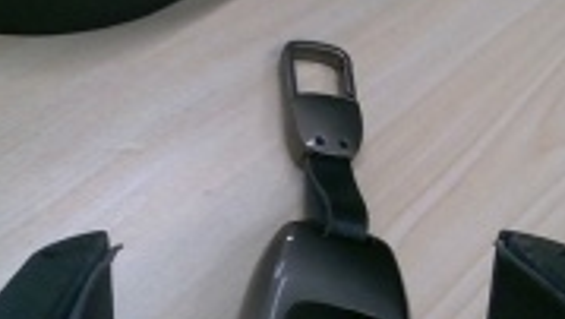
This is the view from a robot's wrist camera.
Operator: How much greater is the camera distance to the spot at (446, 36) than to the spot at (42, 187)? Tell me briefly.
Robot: Roughly 7.0 centimeters.
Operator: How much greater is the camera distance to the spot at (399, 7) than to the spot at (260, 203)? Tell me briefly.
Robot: Roughly 5.4 centimeters.
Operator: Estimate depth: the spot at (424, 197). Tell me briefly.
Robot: Its depth is about 19.8 centimeters.
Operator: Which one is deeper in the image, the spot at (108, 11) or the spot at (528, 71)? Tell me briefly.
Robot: The spot at (528, 71) lies farther out.
